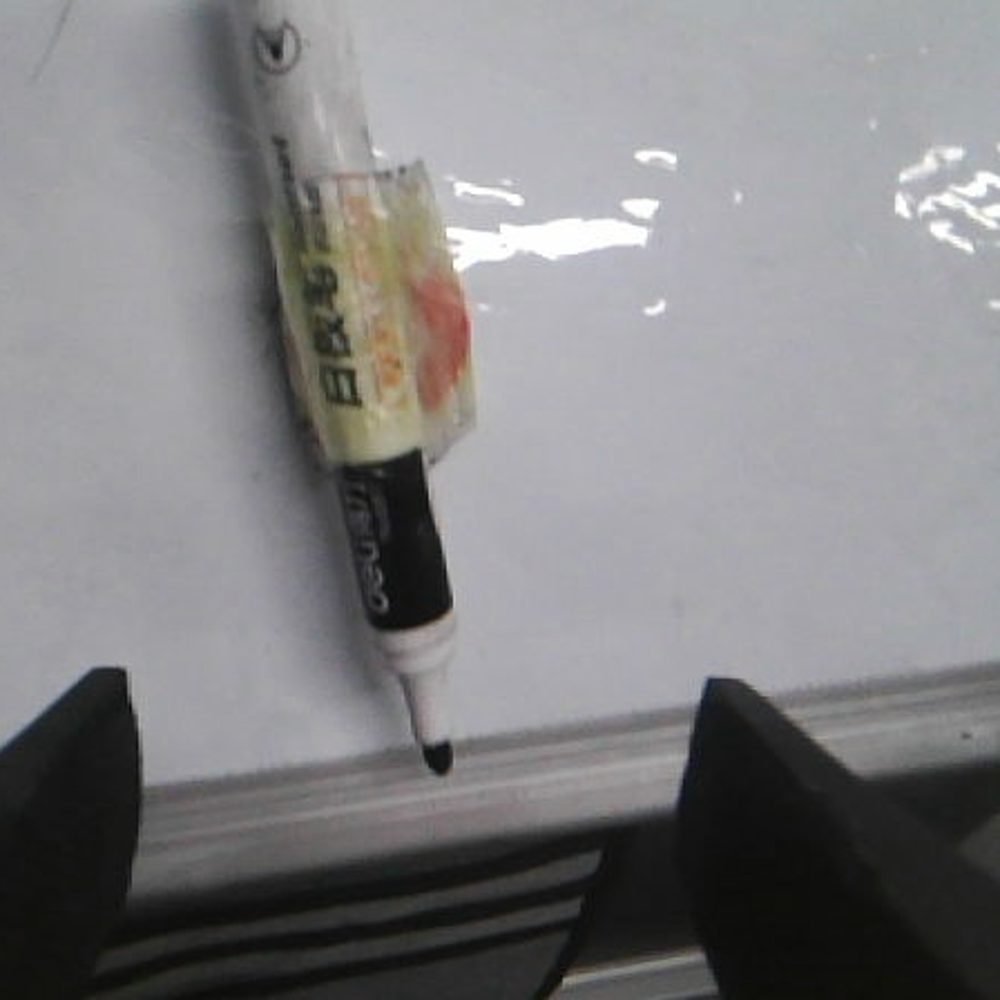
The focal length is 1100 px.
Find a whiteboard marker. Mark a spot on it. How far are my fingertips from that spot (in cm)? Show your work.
Where the fingertips would meet: pixel (415, 750), depth: about 11.6 cm
Whiteboard marker: pixel (291, 18), depth: about 14.4 cm
Forward = object depth - fingertip depth = 14.4 - 11.6 = 2.8 cm
Right of the fingertips: about -1.6 cm
Down from the fingertips: about -8.8 cm
Distance = sqrt(forward^2 + right^2 + down^2) = sqrt(2.8^2 + (-1.6)^2 + (-8.8)^2) = 9.4 cm
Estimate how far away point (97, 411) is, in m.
0.18
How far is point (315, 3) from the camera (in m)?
0.14
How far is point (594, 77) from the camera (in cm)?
18.1
